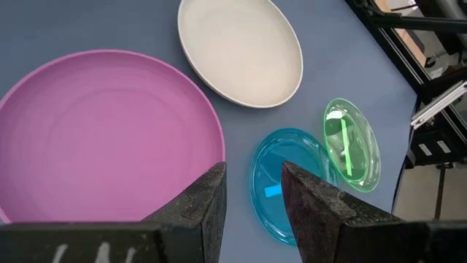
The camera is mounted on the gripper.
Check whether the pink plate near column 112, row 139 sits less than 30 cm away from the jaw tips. yes
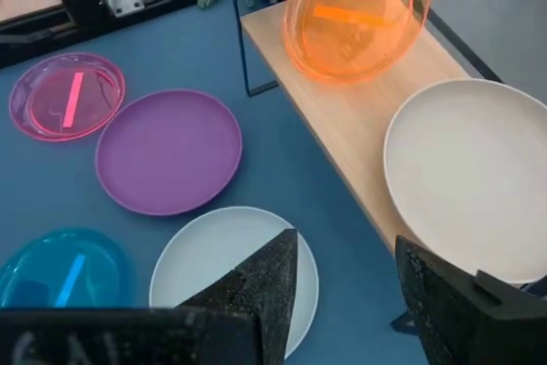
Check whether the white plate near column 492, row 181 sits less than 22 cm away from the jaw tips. no
